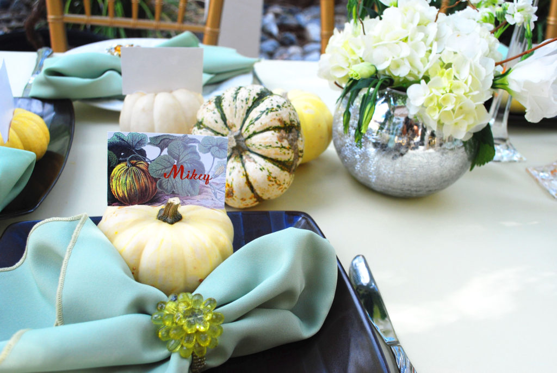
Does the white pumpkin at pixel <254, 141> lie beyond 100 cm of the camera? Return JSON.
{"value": false}
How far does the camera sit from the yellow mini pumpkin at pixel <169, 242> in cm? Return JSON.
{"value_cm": 44.3}
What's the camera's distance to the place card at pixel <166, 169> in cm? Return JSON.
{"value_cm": 47.0}
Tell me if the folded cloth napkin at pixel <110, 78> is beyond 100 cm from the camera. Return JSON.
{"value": false}
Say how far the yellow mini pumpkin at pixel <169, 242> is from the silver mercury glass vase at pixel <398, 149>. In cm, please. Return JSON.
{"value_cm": 23.4}
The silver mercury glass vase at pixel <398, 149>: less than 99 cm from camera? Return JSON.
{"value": true}
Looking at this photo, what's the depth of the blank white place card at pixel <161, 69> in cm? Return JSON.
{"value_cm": 65.8}
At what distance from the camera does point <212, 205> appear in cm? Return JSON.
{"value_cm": 48.6}
